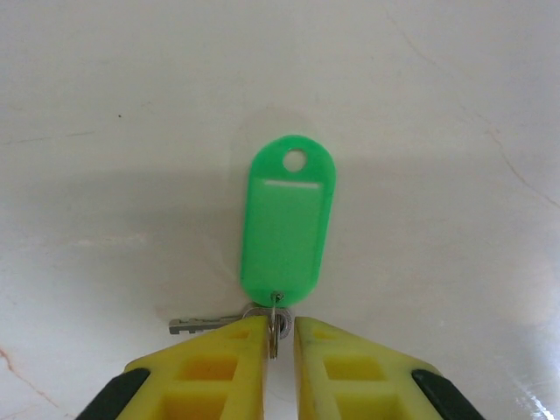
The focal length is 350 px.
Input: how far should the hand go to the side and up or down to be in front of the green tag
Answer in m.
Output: 0.001 meters right, 0.034 meters up.
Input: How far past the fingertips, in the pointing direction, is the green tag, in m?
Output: 0.012 meters.
